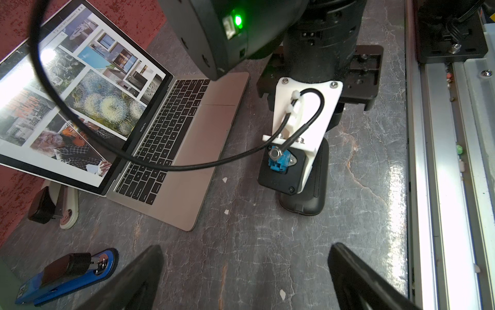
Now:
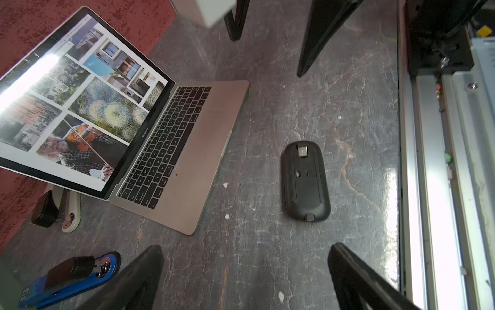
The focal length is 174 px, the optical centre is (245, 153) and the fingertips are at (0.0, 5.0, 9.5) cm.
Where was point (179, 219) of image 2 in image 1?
[177, 215]
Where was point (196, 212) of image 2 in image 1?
[194, 208]
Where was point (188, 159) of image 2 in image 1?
[187, 153]
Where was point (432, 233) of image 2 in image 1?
[443, 228]
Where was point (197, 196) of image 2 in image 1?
[196, 191]
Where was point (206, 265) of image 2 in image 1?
[205, 262]
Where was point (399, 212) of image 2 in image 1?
[407, 206]
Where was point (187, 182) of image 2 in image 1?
[186, 177]
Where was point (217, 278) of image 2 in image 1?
[217, 275]
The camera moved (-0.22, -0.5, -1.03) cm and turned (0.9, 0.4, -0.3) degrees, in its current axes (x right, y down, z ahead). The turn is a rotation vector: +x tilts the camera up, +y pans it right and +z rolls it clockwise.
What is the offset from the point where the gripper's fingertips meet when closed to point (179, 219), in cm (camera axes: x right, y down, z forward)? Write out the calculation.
Same point in image 1: (177, 215)
Lens distortion: small
Corrected for the turn = (177, 215) rotated by (-0.9, -0.4, 0.3) degrees = (175, 218)
Shift in x = 175 - 179 = -4 px, too small to triangulate
Depth ~ 27.9 cm
Right of the camera ~ -10.7 cm
Down from the camera ~ 9.9 cm
Offset = (right, down, depth) - fingertips = (-10.7, 9.9, 27.9) - (0.0, 5.0, 9.5) = (-10.7, 4.9, 18.4) cm
Between the fingers? no
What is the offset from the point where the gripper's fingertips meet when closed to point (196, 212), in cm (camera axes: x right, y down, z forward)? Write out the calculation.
Same point in image 1: (194, 208)
Lens distortion: small
Corrected for the turn = (194, 208) rotated by (-0.9, -0.4, 0.3) degrees = (192, 211)
Shift in x = 192 - 196 = -4 px, too small to triangulate
Depth ~ 27.8 cm
Right of the camera ~ -8.0 cm
Down from the camera ~ 8.8 cm
Offset = (right, down, depth) - fingertips = (-8.0, 8.8, 27.8) - (0.0, 5.0, 9.5) = (-8.0, 3.8, 18.3) cm
Between the fingers? no
